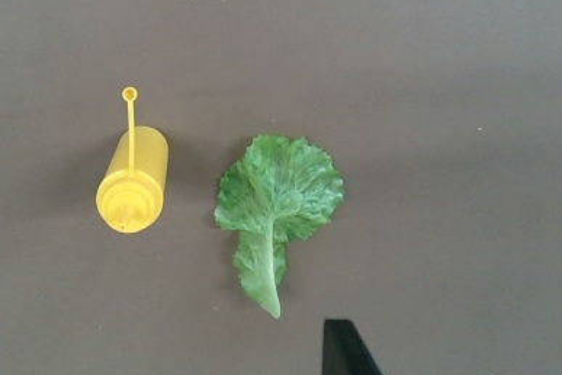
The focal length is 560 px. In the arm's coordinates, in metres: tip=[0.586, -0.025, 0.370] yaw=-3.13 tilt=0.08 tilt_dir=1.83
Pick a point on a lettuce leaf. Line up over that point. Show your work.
Lettuce leaf: at (279, 194)
Where the gripper would land: (177, 114)
Offset right in the image ≈ 0.095 m
Offset up in the image ≈ -0.075 m
Image right, in the arm's axes = (cos(yaw), sin(yaw)) = (cos(-3.13), sin(-3.13)) = (-1.000, -0.012)
Image up, in the arm's axes = (-sin(yaw), cos(yaw)) = (0.012, -1.000)
Move = offset right × image right + offset up × image up = 0.095 × (-1.000, -0.012) + (-0.075) × (0.012, -1.000) = (-0.096, 0.074) m
Target = tip + move = (0.586, -0.025) + (-0.096, 0.074) = (0.490, 0.049) m
Length of the move = √((-0.096)² + 0.074²) = 0.121 m
Lined up before moving (within 0.02 m)? 0.121 ≥ 0.02, so no
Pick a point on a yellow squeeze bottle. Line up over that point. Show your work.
Yellow squeeze bottle: at (131, 191)
Where the gripper would land: (177, 114)
Offset right in the image ≈ -0.030 m
Offset up in the image ≈ -0.027 m
Image right, in the arm's axes = (cos(yaw), sin(yaw)) = (cos(-3.13), sin(-3.13)) = (-1.000, -0.012)
Image up, in the arm's axes = (-sin(yaw), cos(yaw)) = (0.012, -1.000)
Move = offset right × image right + offset up × image up = -0.030 × (-1.000, -0.012) + (-0.027) × (0.012, -1.000) = (0.030, 0.027) m
Target = tip + move = (0.586, -0.025) + (0.030, 0.027) = (0.616, 0.002) m
Length of the move = √(0.030² + 0.027²) = 0.040 m
Lined up before moving (within 0.02 m)? 0.040 ≥ 0.02, so no
